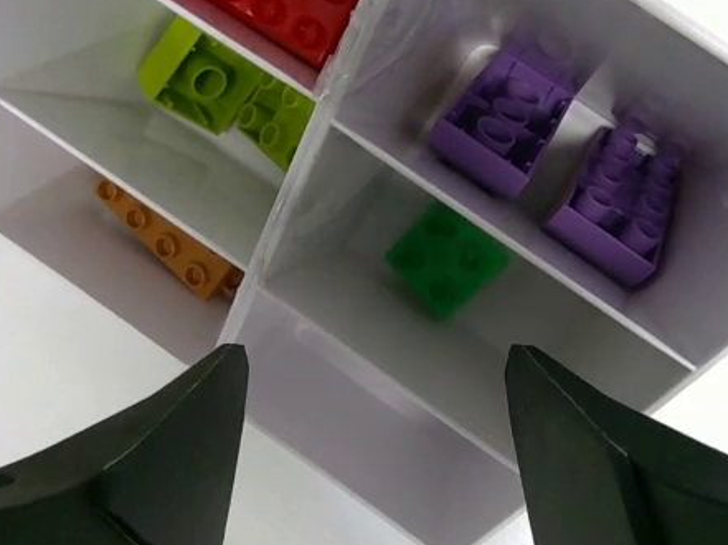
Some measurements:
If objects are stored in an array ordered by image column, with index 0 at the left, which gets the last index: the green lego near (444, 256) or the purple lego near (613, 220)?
the purple lego

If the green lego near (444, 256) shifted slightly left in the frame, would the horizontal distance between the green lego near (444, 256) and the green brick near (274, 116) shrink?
yes

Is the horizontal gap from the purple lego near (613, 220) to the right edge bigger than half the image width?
no

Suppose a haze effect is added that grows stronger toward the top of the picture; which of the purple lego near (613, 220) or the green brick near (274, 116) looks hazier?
the green brick

